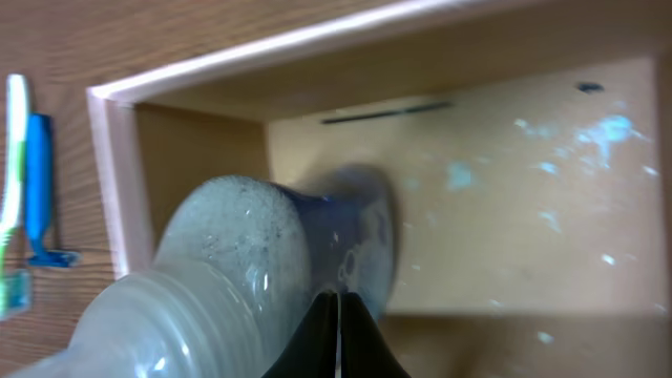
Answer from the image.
- What depth does the camera see the surface at 433,314 at?
Options: 4 cm | 7 cm | 11 cm | 18 cm
- 18 cm
- i need the depth for the surface at 630,46
Options: 14 cm | 7 cm
- 14 cm
- So how far away from us is the surface at 581,227 in this picture?
Options: 29 cm | 16 cm | 8 cm
- 16 cm
- The surface at 478,208 — depth?
Options: 17 cm | 30 cm
- 17 cm
- Say the depth of the surface at 456,251.
Options: 48 cm | 29 cm | 17 cm | 79 cm
- 17 cm
